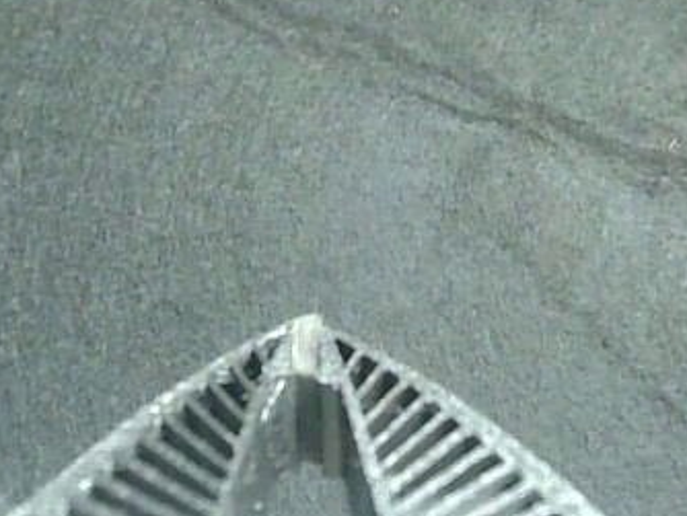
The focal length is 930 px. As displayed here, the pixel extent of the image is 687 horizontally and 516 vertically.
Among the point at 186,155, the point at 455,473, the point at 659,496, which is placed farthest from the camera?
the point at 186,155

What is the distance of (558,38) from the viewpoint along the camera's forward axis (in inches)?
9.76

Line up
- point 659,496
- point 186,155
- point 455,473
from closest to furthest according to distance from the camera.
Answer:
point 455,473 → point 659,496 → point 186,155

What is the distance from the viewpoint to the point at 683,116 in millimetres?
228

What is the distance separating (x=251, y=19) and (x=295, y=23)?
0.043 feet

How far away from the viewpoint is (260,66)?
0.256m

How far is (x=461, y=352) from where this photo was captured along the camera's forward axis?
0.201 metres

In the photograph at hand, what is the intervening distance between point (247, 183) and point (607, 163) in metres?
0.090

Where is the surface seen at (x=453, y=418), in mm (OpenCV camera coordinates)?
(12, 18, 104)

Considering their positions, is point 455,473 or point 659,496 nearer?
point 455,473

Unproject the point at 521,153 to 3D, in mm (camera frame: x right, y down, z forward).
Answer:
(44, -26, 228)

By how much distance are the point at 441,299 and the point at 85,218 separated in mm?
96

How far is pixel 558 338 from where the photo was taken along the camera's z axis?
0.653 ft

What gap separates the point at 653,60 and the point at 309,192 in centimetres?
9.8

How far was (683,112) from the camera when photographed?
22.9 cm

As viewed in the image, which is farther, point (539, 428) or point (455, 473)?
point (539, 428)

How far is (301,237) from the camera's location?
0.735ft

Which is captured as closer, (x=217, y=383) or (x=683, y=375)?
(x=217, y=383)

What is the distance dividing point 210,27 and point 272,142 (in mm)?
50

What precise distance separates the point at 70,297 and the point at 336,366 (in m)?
0.129

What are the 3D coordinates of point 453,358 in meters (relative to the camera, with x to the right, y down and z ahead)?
(0.024, 0.022, 0.200)

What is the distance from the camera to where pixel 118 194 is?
245 millimetres

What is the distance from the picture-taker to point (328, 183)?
230mm
